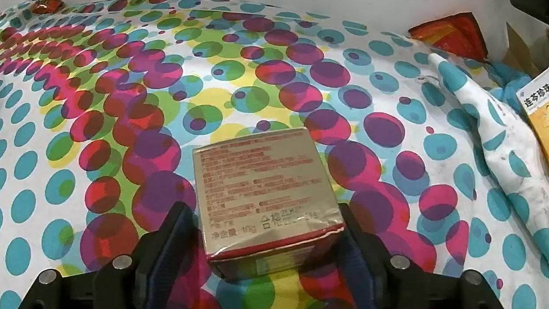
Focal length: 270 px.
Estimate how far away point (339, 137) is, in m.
0.152
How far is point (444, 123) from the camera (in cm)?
15.8
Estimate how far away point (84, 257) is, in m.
0.105
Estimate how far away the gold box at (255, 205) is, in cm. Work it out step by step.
True size: about 4.4 cm
Edge pixels: (199, 217), (333, 189)
Size in pixels = sqrt((333 - 199)^2 + (217 - 189)^2) = 137 px
Depth = focal length * true size / size in pixels = 270 * 4.4 / 137 = 8.7 cm
